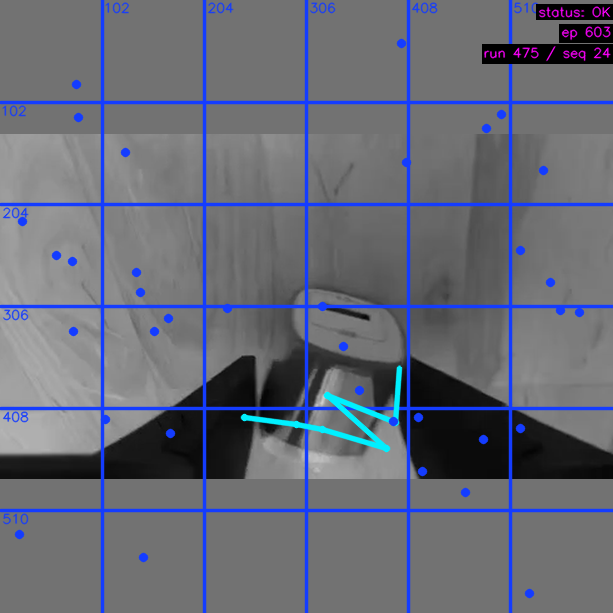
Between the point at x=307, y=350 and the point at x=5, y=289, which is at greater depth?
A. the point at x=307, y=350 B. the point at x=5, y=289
B
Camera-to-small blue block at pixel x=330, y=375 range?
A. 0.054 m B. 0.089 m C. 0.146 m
B
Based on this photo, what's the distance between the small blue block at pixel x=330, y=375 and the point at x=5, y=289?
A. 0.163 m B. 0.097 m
B
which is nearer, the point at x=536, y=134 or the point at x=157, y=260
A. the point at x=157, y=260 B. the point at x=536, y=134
B
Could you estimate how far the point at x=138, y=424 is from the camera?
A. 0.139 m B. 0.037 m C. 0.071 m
A
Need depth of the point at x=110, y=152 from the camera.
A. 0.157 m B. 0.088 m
B
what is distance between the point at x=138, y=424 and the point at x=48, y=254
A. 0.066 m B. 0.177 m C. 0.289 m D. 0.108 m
A
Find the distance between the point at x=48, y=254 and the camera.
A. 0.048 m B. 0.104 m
B
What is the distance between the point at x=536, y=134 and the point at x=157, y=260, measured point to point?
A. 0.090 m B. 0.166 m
A
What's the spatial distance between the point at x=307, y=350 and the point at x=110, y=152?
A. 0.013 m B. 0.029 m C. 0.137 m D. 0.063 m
D
